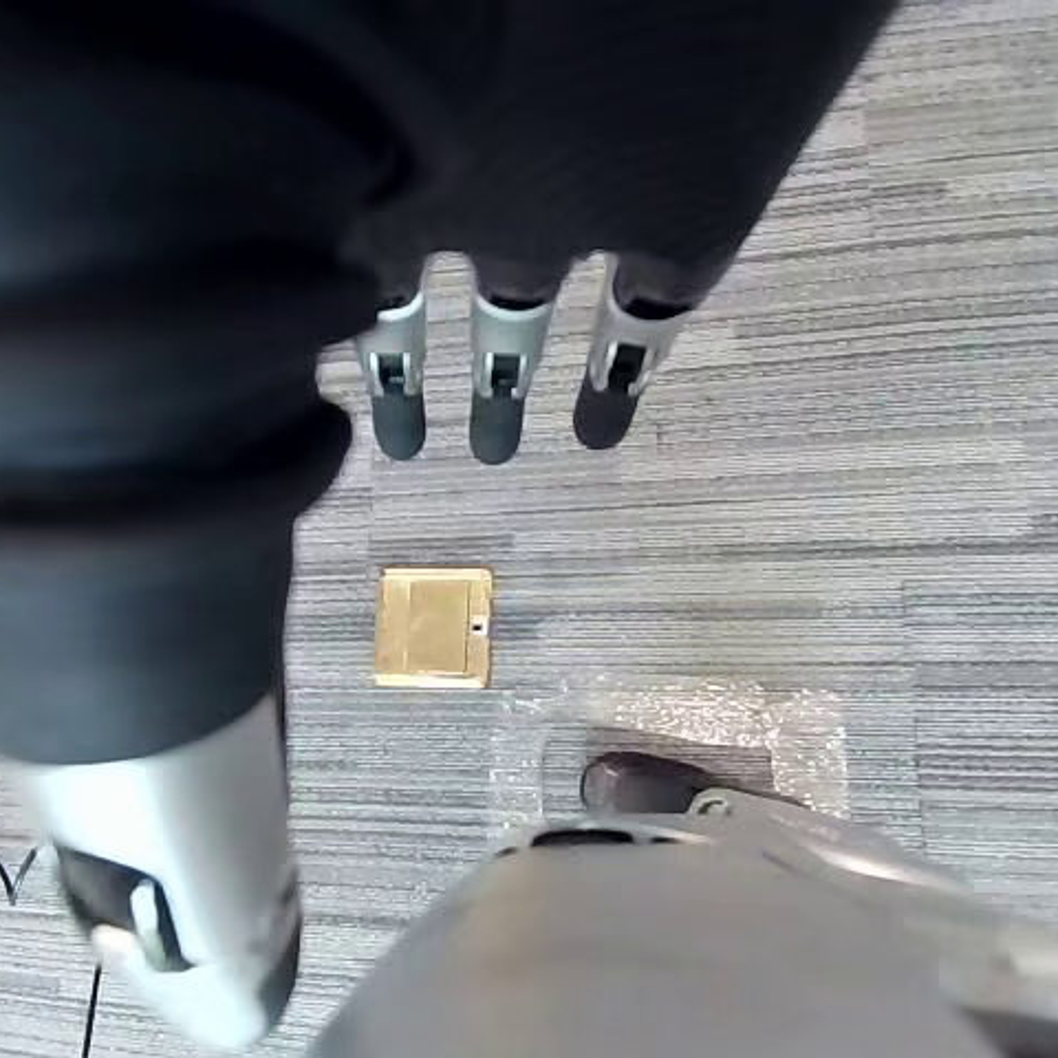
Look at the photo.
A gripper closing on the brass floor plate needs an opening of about 11.1 centimeters.
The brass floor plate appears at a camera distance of 62.1 centimeters.
